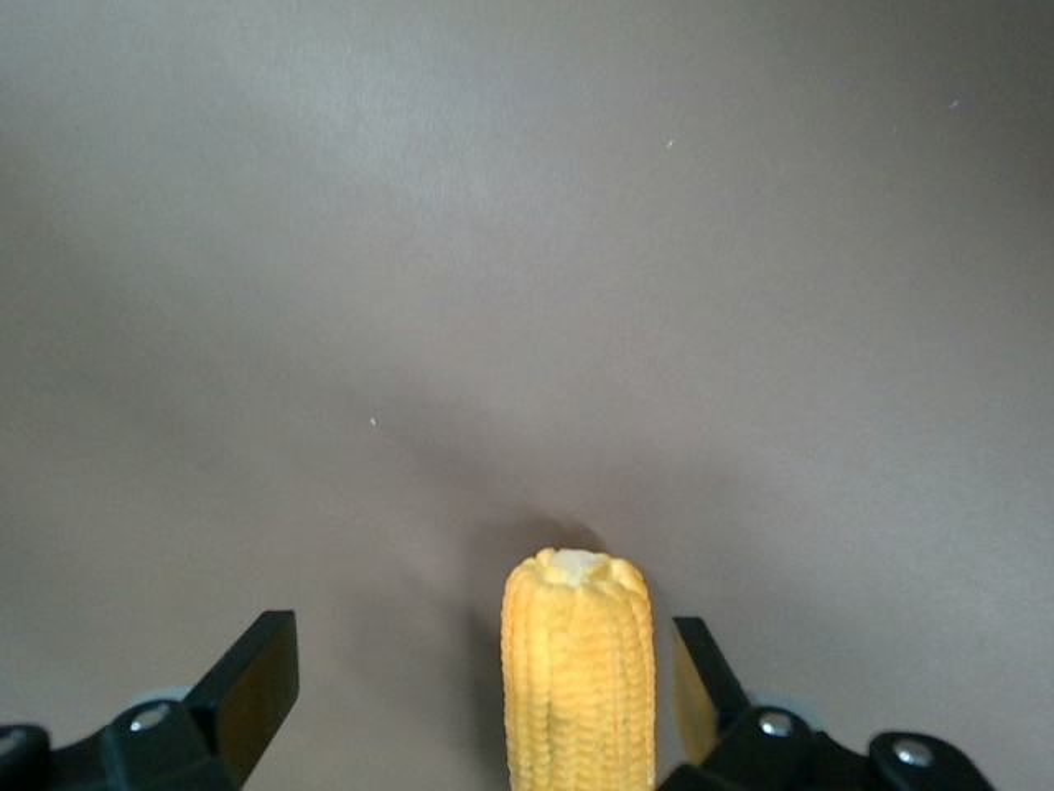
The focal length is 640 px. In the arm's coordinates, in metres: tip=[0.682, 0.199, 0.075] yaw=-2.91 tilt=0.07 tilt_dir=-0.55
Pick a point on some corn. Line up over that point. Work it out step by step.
Corn: pixel (577, 608)
Where the gripper would land: (510, 542)
Offset right in the picture ≈ 0.023 m
Offset up in the picture ≈ -0.011 m
Picture right, in the arm's axes = (cos(yaw), sin(yaw)) = (cos(-2.91), sin(-2.91)) = (-0.973, -0.230)
Picture up, in the arm's axes = (-sin(yaw), cos(yaw)) = (0.230, -0.973)
Move = offset right × picture right + offset up × picture up = 0.023 × (-0.973, -0.230) + (-0.011) × (0.230, -0.973) = (-0.025, 0.005) m
Goal = tip + move = (0.682, 0.199) + (-0.025, 0.005) = (0.657, 0.204) m
Distance to move = √((-0.025)² + 0.005²) = 0.025 m
Already lined up (within 0.02 m)? 0.025 ≥ 0.02, so no
